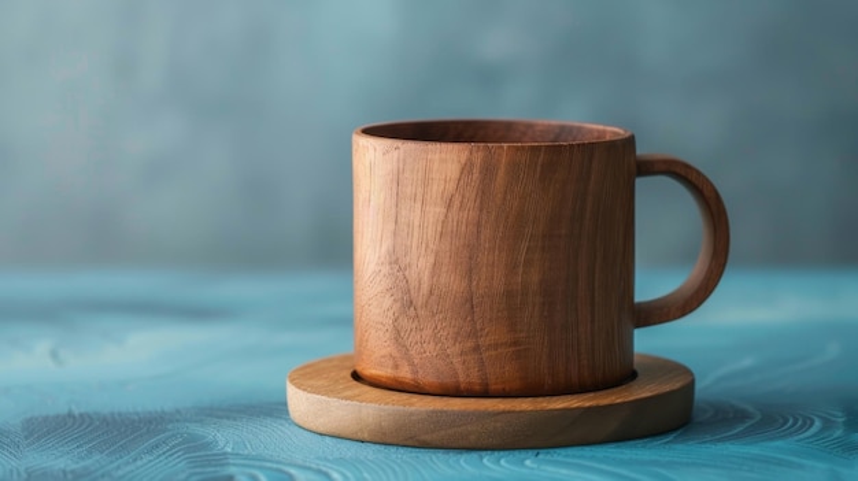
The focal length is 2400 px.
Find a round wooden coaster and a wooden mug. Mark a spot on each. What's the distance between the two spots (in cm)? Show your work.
Round wooden coaster: at (489, 417), depth ≈ 69.1 cm
Wooden mug: at (509, 255), depth ≈ 69.9 cm
Gap across the image ≈ 4.7 cm
Depth gap = 69.9 - 69.1 = 0.8 cm
Distance = √(gap across the image² + depth gap²) = √(4.7² + 0.8²) = 4.8 cm
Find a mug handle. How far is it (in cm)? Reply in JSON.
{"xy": [707, 250], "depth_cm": 74.7}
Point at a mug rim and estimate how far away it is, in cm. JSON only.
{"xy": [507, 124], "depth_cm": 77.3}
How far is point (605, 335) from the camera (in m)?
0.72
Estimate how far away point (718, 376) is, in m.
0.81
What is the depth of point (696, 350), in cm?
86.2
